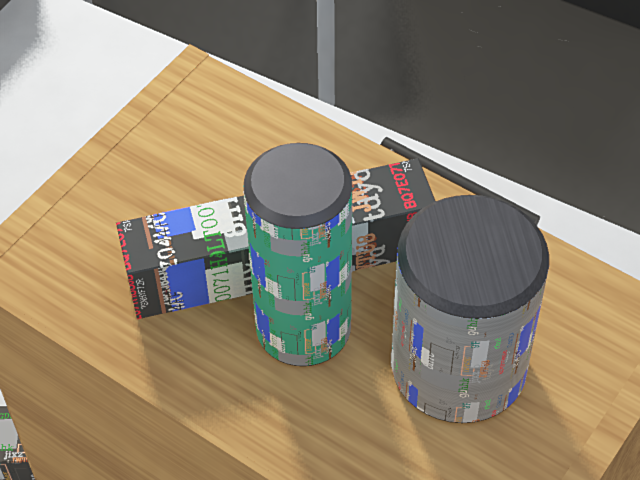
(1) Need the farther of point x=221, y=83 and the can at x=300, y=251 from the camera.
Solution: Point x=221, y=83 is more distant.
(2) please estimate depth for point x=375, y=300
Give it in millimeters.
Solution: I'd estimate 790 mm.
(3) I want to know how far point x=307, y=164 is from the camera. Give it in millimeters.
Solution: Looks like 677 mm.
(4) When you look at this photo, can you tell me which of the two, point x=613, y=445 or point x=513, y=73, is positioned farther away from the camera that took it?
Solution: The more distant is point x=513, y=73.
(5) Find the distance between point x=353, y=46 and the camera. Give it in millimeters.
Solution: It's roughly 2494 mm from the lens.
